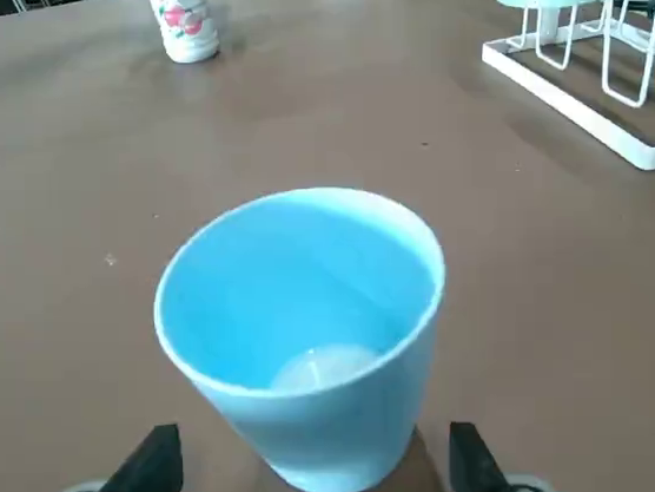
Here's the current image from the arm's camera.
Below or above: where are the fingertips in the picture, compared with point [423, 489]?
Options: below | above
above

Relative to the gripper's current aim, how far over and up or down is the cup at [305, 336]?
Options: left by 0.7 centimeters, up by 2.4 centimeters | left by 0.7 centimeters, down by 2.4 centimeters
left by 0.7 centimeters, up by 2.4 centimeters

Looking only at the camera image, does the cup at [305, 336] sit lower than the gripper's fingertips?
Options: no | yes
no

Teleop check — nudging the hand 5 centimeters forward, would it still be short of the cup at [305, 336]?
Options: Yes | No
No

